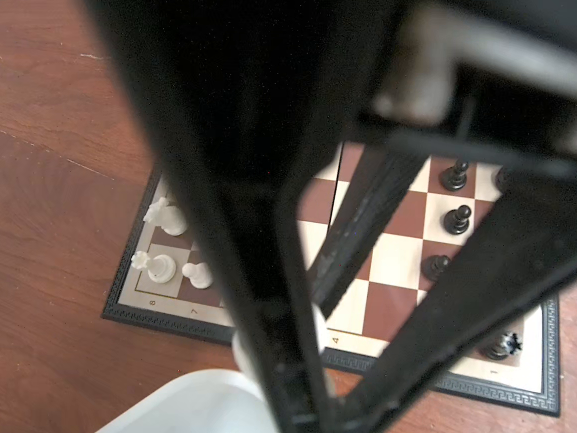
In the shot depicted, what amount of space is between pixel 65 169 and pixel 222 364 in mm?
216

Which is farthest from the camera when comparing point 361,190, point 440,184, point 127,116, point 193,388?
point 127,116

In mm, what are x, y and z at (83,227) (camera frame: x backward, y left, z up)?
(-295, 163, -9)

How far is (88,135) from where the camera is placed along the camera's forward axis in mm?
327

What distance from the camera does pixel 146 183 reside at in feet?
0.969

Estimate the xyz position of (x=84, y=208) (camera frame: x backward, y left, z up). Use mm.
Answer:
(-301, 166, 6)

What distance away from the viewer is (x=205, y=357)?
0.237 m

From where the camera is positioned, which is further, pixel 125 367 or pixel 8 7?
pixel 8 7

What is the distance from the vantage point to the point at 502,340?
17.7 centimetres

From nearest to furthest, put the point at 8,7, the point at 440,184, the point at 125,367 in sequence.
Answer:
1. the point at 440,184
2. the point at 125,367
3. the point at 8,7

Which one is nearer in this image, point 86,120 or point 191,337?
point 191,337

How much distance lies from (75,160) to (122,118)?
5.2cm

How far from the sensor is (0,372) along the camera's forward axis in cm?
26.8

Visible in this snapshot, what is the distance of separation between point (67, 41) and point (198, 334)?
0.323 metres

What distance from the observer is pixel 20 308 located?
0.282m

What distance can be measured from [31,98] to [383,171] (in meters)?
0.396

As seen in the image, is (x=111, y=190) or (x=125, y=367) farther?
(x=111, y=190)

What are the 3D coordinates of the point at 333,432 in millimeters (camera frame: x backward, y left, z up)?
(-67, -9, -41)

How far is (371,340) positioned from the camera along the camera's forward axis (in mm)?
202

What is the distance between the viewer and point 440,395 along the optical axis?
0.195 meters

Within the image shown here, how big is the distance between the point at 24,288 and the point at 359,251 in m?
0.303

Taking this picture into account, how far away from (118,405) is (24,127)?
258mm

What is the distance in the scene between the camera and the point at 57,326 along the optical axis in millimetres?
270
